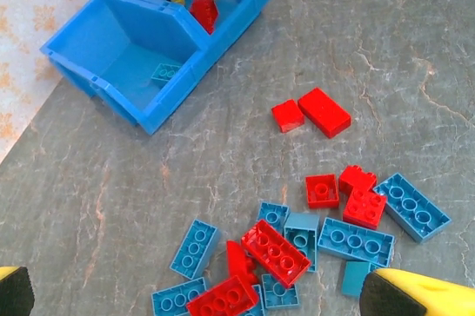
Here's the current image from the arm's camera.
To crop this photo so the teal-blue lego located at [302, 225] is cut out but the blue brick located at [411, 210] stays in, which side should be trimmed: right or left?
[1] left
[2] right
[1] left
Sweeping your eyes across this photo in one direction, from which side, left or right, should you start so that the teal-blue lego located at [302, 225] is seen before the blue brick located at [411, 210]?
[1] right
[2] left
[2] left
